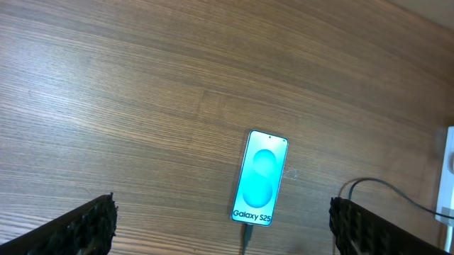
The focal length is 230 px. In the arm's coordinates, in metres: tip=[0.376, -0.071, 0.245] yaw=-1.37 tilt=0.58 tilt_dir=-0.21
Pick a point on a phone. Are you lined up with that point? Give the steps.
Phone: at (267, 146)
Where the gripper would land: (183, 162)
Offset right in the picture: about 0.134 m
Offset up in the picture: about 0.025 m
Picture right, in the arm's axes = (cos(yaw), sin(yaw)) = (cos(-1.37), sin(-1.37)) = (0.199, -0.980)
Picture up, in the arm's axes = (-sin(yaw), cos(yaw)) = (0.980, 0.199)
Move = offset right * picture right + offset up * picture up = 0.134 * (0.199, -0.980) + 0.025 * (0.980, 0.199) = (0.051, -0.126) m
Target = tip + move = (0.376, -0.071) + (0.051, -0.126) = (0.427, -0.197) m
Distance to move = sqrt(0.051^2 + (-0.126)^2) = 0.136 m
Lined up (within 0.02 m)? 0.136 >= 0.02, so no
